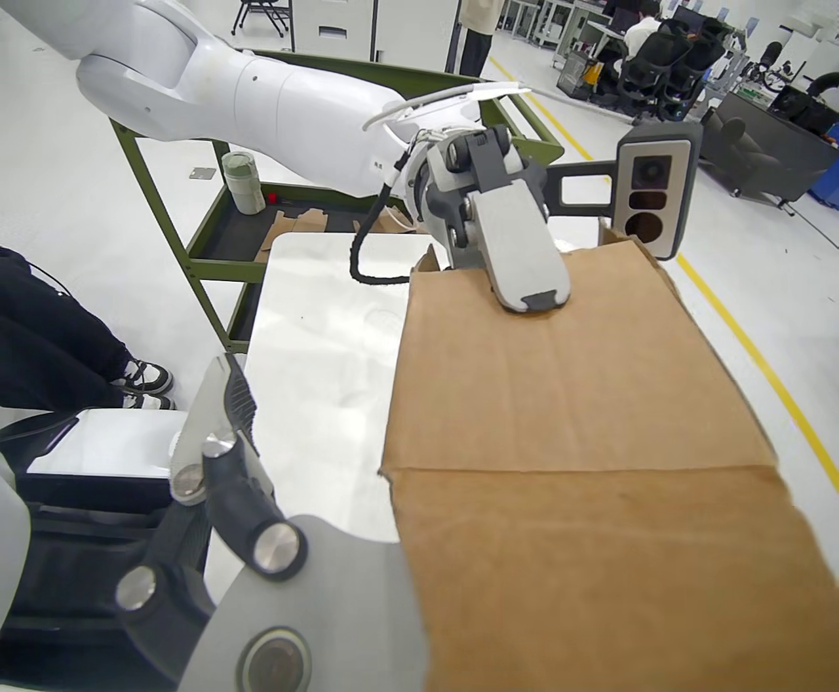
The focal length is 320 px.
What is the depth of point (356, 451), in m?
0.376
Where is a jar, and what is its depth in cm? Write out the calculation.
Location: (244, 182)
Edges: (227, 187), (259, 178)
Size in pixels = sqrt((259 - 227)^2 + (187 - 178)^2) = 33 px
True size: about 7.9 cm
Depth = focal length * true size / size in pixels = 320 * 7.9 / 33 = 76.6 cm
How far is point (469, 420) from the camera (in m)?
0.079
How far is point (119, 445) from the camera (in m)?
0.571
